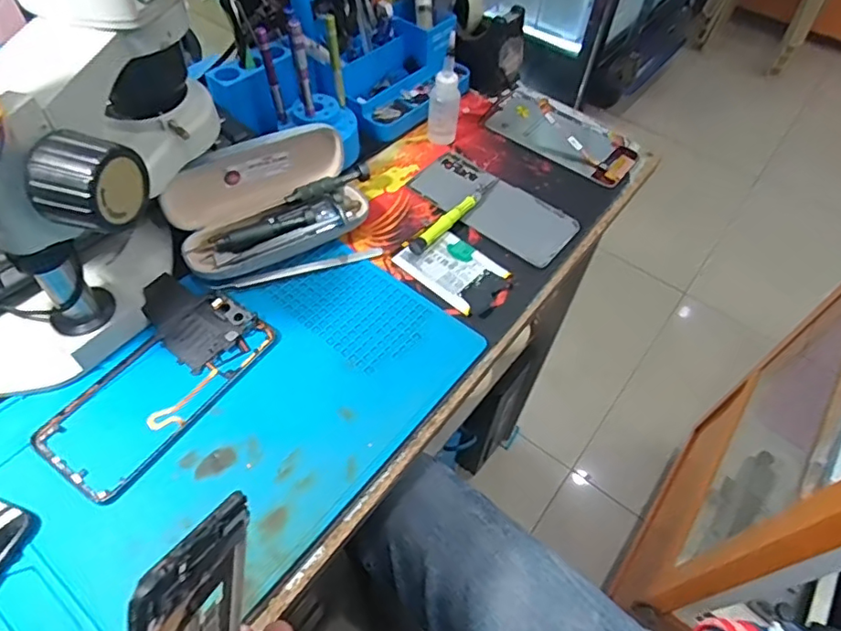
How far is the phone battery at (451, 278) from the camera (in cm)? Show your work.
Edge pixels: (404, 247), (490, 309)
Physical span across the line of sight ≈ 9.4 cm
Span in pixels = √((490 − 404)² + (309 − 247)²) = 106 px
Focal length ≈ 560 px
Distance from the camera = focal length × physical span / span in pixels = 560 × 9.4 / 106 = 49.7 cm
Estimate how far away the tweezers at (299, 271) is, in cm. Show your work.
Edge pixels: (217, 288), (382, 252)
Physical span across the line of sight ≈ 14.4 cm
Span in pixels = √((382 − 217)² + (288 − 252)²) = 169 px
Distance from the camera = focal length × physical span / span in pixels = 560 × 14.4 / 169 = 47.7 cm
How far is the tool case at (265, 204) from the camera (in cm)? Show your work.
Edge pixels: (180, 246), (368, 170)
Physical span across the line of sight ≈ 17.3 cm
Span in pixels = √((368 − 180)² + (246 − 170)²) = 203 px
Distance from the camera = focal length × physical span / span in pixels = 560 × 17.3 / 203 = 47.7 cm
